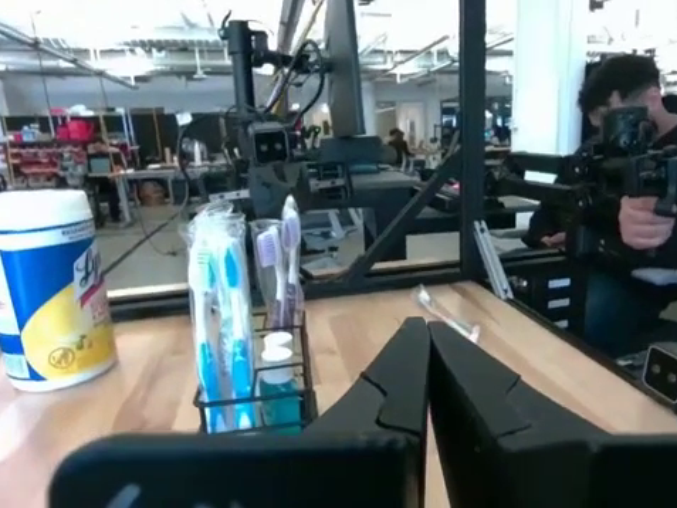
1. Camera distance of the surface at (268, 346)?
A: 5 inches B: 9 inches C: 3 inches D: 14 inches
D
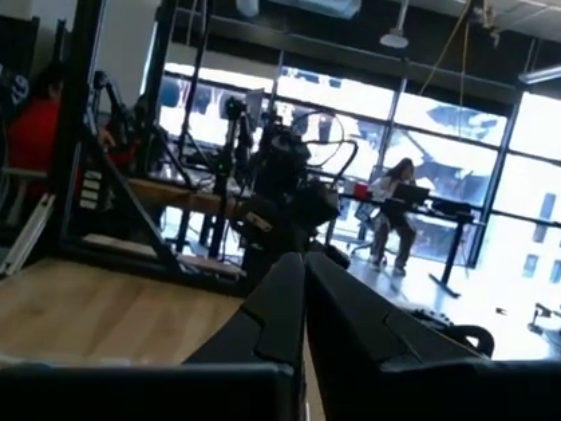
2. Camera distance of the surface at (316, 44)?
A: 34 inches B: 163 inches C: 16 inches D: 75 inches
B
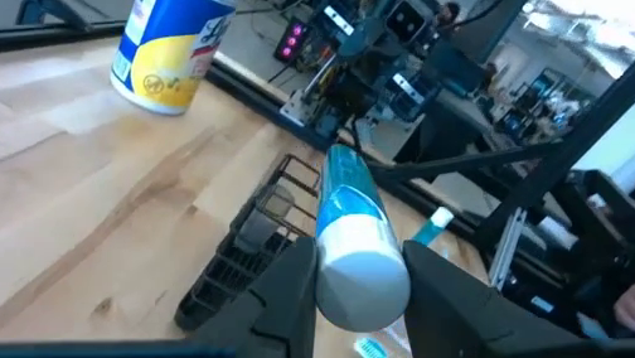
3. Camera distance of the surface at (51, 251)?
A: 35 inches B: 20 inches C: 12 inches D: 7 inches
C
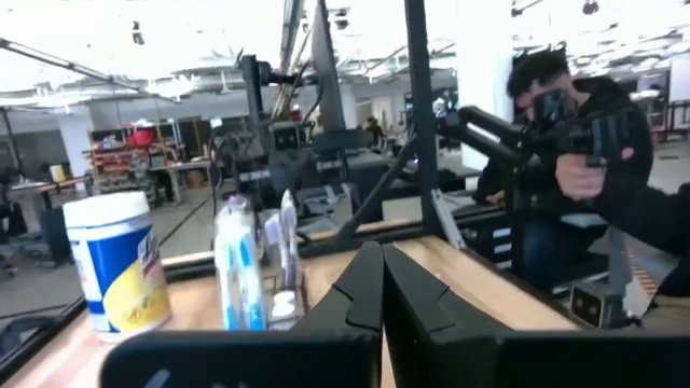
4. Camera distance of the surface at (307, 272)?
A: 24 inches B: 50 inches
A
